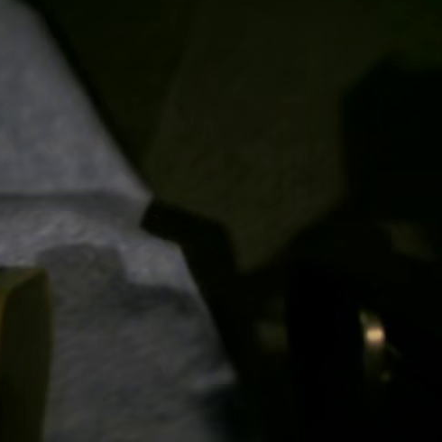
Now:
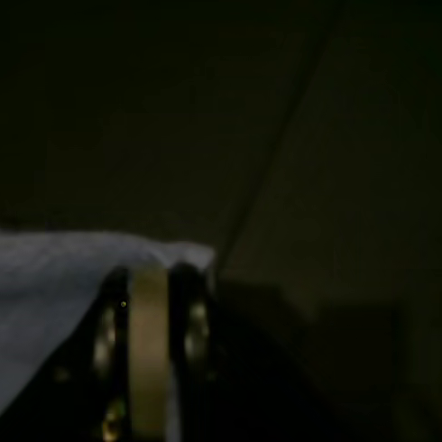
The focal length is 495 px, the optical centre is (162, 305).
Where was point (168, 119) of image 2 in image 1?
out of view
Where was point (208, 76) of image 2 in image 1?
out of view
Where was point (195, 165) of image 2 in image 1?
out of view
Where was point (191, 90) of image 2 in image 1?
out of view
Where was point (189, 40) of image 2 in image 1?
out of view
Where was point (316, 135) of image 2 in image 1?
out of view
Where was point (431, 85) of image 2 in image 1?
out of view
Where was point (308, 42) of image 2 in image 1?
out of view
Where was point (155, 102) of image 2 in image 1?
out of view
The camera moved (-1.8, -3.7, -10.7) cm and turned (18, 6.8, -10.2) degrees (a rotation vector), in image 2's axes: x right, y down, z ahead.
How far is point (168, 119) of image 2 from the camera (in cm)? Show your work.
Same point in image 1: out of view, so can't triangulate
Depth by eye: about 31.1 cm
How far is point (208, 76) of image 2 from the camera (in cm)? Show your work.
Same point in image 1: out of view, so can't triangulate
Depth by eye: about 31.7 cm
